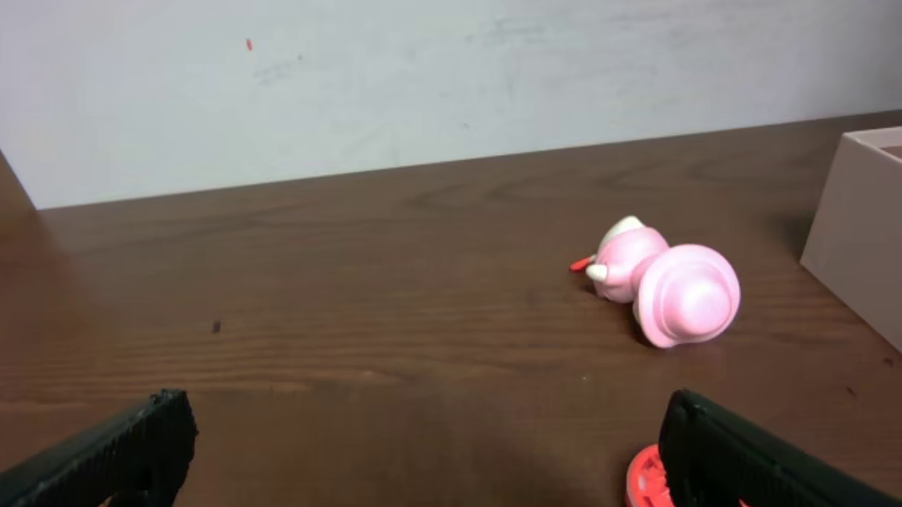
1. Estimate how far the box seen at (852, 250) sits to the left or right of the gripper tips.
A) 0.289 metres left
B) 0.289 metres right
B
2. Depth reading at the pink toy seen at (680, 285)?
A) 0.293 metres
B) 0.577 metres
A
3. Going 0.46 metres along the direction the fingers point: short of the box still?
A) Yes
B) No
B
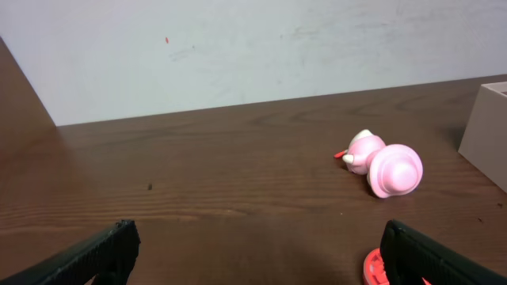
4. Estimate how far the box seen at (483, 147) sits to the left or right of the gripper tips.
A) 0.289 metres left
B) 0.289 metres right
B
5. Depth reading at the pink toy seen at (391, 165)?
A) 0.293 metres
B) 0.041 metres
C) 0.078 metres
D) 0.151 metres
A
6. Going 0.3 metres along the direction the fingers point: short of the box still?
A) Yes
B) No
B
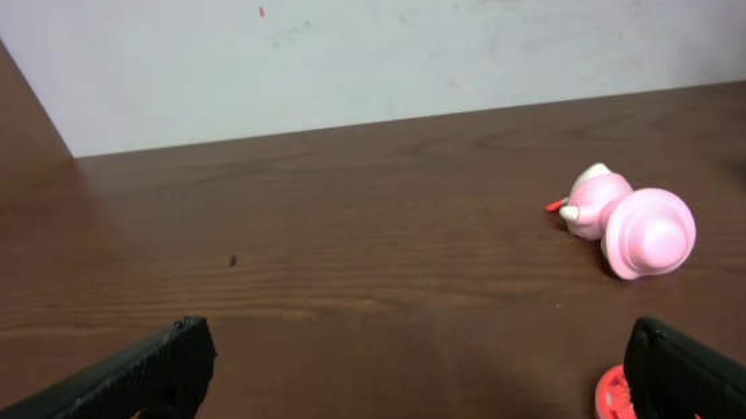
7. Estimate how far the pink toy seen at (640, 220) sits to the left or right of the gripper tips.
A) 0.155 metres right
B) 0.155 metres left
A
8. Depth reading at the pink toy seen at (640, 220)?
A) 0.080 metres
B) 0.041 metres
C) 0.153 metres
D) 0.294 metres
D
